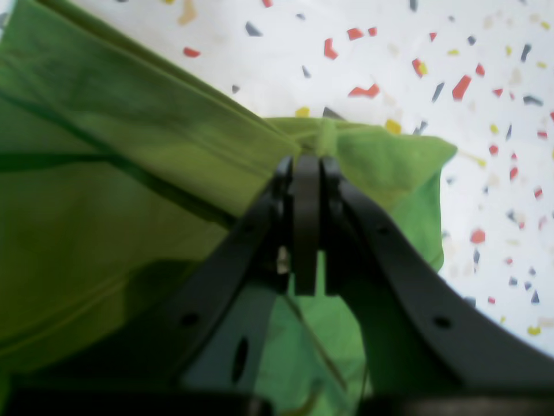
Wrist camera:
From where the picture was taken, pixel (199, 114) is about 150mm away.
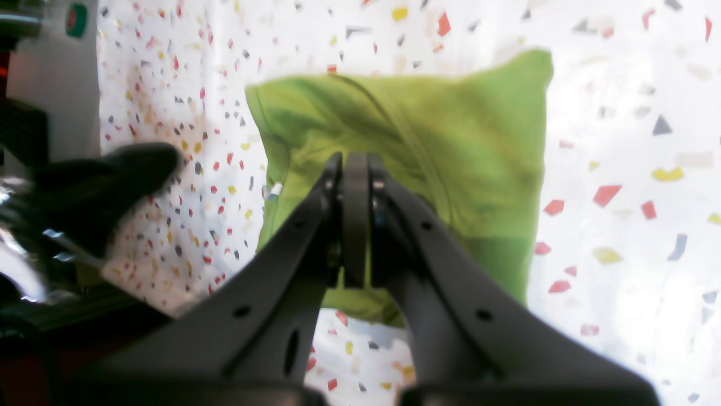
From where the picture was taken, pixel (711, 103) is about 141mm away.
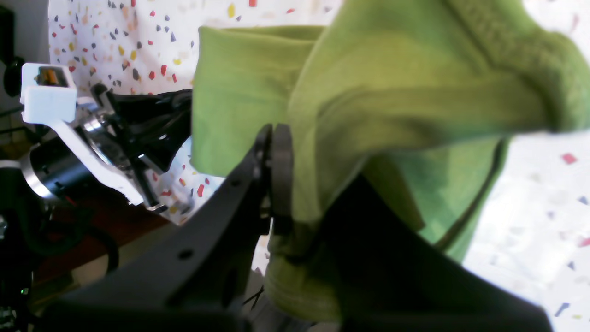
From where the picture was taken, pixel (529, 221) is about 167mm away.
